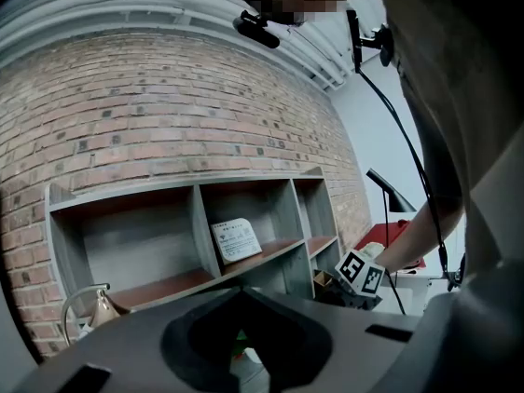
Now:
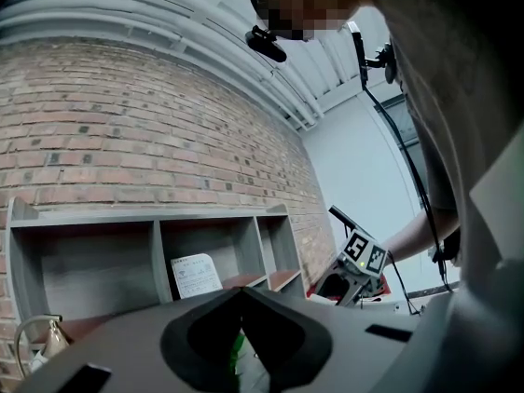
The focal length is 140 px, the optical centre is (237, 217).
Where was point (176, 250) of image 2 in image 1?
[215, 216]
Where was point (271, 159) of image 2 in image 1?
[301, 121]
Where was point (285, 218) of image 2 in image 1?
[321, 181]
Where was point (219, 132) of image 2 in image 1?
[243, 97]
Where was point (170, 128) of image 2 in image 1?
[193, 99]
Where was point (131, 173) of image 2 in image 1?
[162, 146]
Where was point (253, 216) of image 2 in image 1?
[289, 178]
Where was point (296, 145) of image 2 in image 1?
[326, 106]
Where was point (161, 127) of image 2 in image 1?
[184, 98]
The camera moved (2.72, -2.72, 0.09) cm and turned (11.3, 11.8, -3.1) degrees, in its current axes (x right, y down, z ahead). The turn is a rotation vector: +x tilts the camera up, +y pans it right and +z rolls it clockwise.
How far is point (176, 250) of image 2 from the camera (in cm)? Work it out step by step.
Same point in image 1: (215, 216)
Lens distortion: small
With the camera's turn undone = (215, 216) rotated by (-11.3, -11.8, 3.1) degrees = (183, 243)
Parallax in x = 183 - 176 = 7 px, too small to triangulate
Depth ≈ 41.0 cm
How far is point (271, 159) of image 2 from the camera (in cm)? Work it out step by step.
Same point in image 1: (301, 121)
Lens distortion: too large to triangulate
Depth ≈ 101.8 cm
